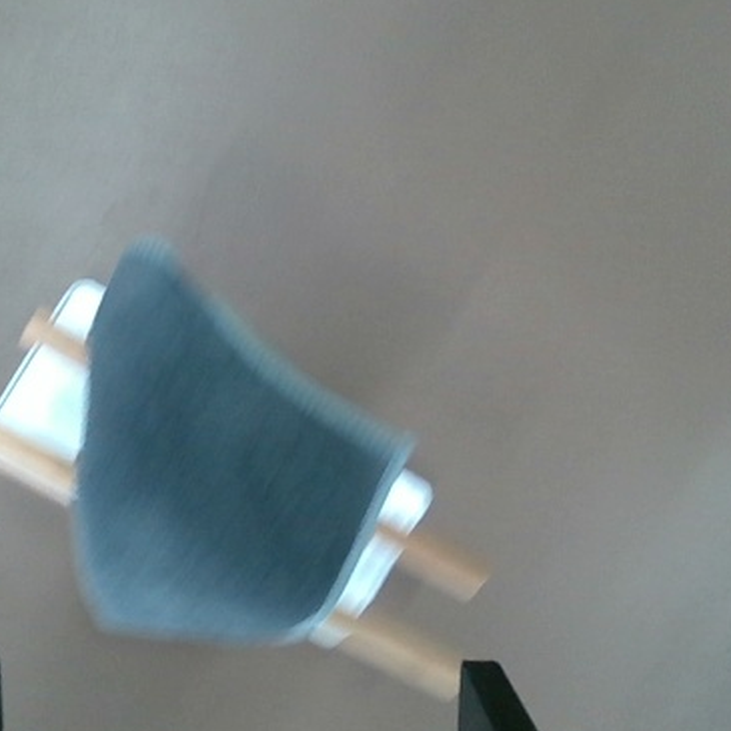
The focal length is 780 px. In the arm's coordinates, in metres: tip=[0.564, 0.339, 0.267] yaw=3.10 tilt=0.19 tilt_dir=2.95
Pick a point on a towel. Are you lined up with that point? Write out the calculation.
Towel: pixel (219, 493)
Where the gripper would land: (192, 507)
Gap right in the picture ~ 0.010 m
Gap up in the picture ~ 0.003 m
Picture right, in the arm's axes = (cos(yaw), sin(yaw)) = (cos(3.10), sin(3.10)) = (-0.999, 0.042)
Picture up, in the arm's axes = (-sin(yaw), cos(yaw)) = (-0.042, -0.999)
Move = gap right * picture right + gap up * picture up = 0.010 * (-0.999, 0.042) + 0.003 * (-0.042, -0.999) = (-0.010, -0.003) m
Goal = tip + move = (0.564, 0.339) + (-0.010, -0.003) = (0.554, 0.336) m
Length of the move = sqrt((-0.010)**2 + (-0.003)**2) = 0.010 m
Lined up (within 0.02 m)? 0.010 < 0.02, so yes
